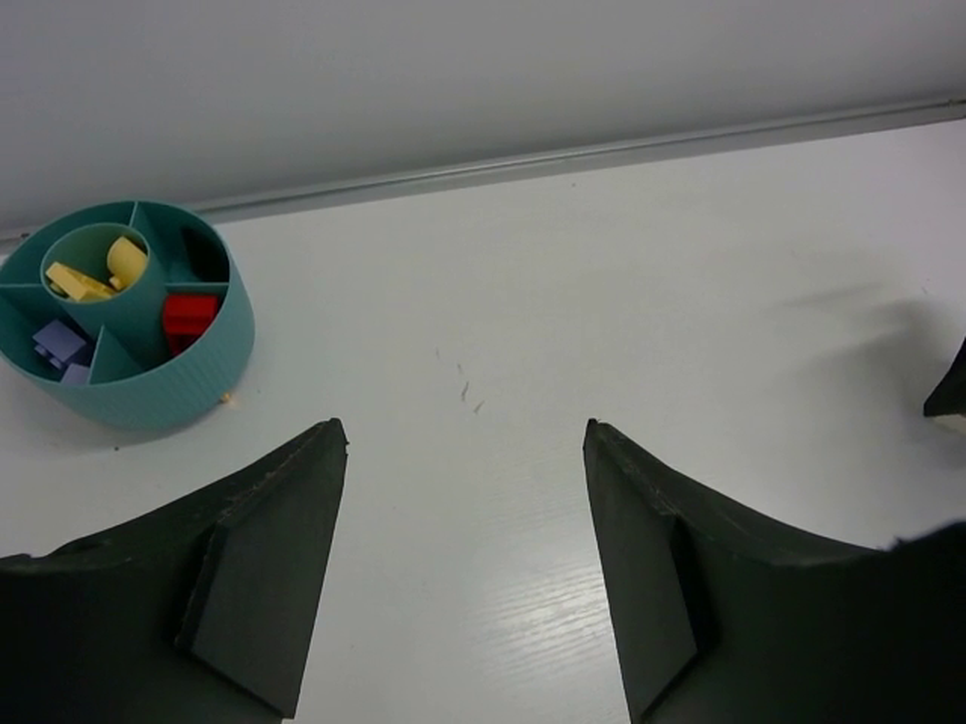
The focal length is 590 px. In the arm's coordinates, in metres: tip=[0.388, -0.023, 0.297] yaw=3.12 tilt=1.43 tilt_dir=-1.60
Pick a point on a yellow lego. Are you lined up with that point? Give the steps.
Yellow lego: pixel (68, 282)
Spot straight below the gripper: (444, 620)
Gap right in the image ≈ -0.236 m
Gap up in the image ≈ 0.168 m
Image right, in the arm's axes = (cos(yaw), sin(yaw)) = (cos(3.12), sin(3.12)) = (-1.000, 0.022)
Image up, in the arm's axes = (-sin(yaw), cos(yaw)) = (-0.022, -1.000)
Move = gap right × image right + gap up × image up = -0.236 × (-1.000, 0.022) + 0.168 × (-0.022, -1.000) = (0.232, -0.173) m
Goal = tip + move = (0.388, -0.023) + (0.232, -0.173) = (0.620, -0.196) m
Distance to move = √(0.232² + (-0.173)²) = 0.289 m
Lined up (within 0.02 m)? 0.289 ≥ 0.02, so no
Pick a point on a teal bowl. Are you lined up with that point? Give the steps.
Teal bowl: pixel (139, 388)
Spot straight below the gripper: (444, 620)
Gap right in the image ≈ -0.194 m
Gap up in the image ≈ 0.117 m
Image right, in the arm's axes = (cos(yaw), sin(yaw)) = (cos(3.12), sin(3.12)) = (-1.000, 0.022)
Image up, in the arm's axes = (-sin(yaw), cos(yaw)) = (-0.022, -1.000)
Move = gap right × image right + gap up × image up = -0.194 × (-1.000, 0.022) + 0.117 × (-0.022, -1.000) = (0.191, -0.121) m
Goal = tip + move = (0.388, -0.023) + (0.191, -0.121) = (0.579, -0.144) m
Distance to move = √(0.191² + (-0.121)²) = 0.226 m
Lined up (within 0.02 m)? 0.226 ≥ 0.02, so no
